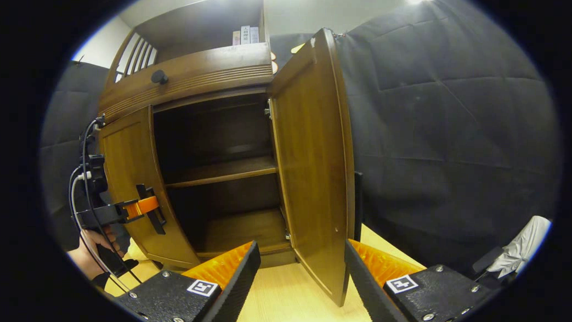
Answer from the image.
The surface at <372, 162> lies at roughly 95 centimetres from the camera.
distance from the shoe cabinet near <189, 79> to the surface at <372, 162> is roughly 99 centimetres
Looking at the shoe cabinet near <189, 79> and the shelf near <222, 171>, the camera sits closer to the shoe cabinet.
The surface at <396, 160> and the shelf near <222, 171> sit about 83 centimetres from each other.
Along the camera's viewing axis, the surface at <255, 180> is 74 centimetres out.
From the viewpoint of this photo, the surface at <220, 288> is 7 centimetres away.
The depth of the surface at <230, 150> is 69 centimetres.
